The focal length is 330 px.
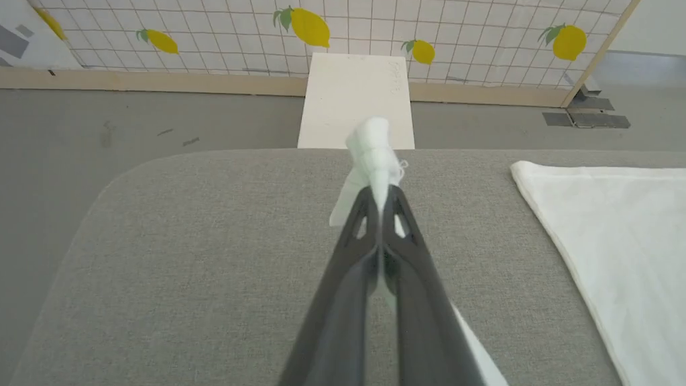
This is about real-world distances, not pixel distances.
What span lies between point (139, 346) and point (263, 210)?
0.133 metres

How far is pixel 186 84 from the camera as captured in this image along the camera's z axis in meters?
0.870

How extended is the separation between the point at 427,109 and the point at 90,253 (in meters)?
0.778

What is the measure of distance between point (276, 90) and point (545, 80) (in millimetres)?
700

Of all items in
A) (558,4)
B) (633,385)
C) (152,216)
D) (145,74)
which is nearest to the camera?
(633,385)

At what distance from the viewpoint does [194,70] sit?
0.830 meters

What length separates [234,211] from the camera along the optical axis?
307 mm

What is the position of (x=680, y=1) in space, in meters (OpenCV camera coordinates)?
(0.887, -0.501, 0.724)

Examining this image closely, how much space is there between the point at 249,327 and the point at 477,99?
32.16 inches

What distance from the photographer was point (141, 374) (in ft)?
0.790

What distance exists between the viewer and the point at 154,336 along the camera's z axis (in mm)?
253

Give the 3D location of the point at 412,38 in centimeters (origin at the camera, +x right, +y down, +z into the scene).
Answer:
(15.8, -35.0, 71.2)

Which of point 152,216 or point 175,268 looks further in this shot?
point 152,216

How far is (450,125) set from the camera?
84.0 centimetres

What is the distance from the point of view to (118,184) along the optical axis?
0.346m

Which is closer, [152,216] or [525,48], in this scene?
[152,216]

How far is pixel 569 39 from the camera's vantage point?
26.71 inches
